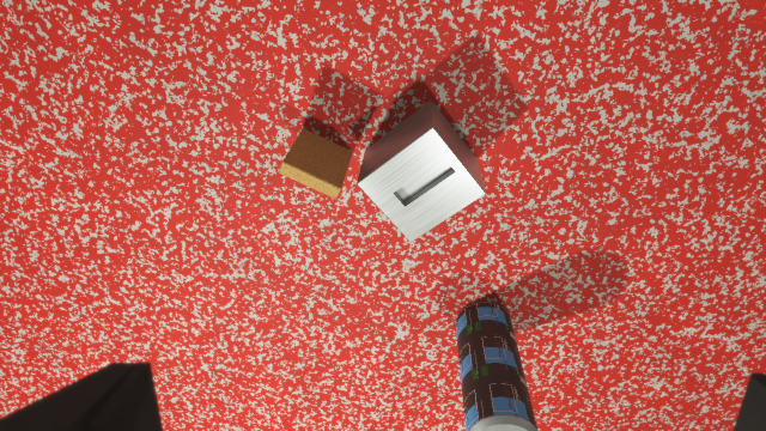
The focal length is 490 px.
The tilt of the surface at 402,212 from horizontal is 1°.
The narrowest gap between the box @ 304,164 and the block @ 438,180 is 1.0 centimeters.
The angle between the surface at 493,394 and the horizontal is 90°.
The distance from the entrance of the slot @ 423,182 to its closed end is 0.8 centimeters.
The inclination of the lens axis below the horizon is 60°.
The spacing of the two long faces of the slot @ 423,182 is 1.4 centimeters.
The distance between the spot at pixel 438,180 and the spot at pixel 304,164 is 9.4 centimeters.
